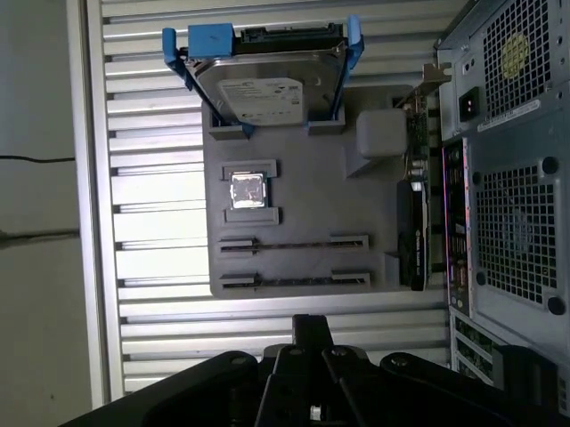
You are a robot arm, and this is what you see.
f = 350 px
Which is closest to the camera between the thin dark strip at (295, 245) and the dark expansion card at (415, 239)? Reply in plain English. The dark expansion card.
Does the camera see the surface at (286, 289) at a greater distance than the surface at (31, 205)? No
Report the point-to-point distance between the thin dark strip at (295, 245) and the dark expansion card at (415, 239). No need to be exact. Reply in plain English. It's about 12 cm.
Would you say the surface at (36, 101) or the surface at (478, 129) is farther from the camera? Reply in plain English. That's the surface at (36, 101).
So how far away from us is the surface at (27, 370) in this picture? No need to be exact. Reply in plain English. The surface at (27, 370) sits about 123 cm away.
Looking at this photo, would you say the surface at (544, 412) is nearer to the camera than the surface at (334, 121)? Yes
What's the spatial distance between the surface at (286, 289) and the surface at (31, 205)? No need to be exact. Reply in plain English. approx 122 cm
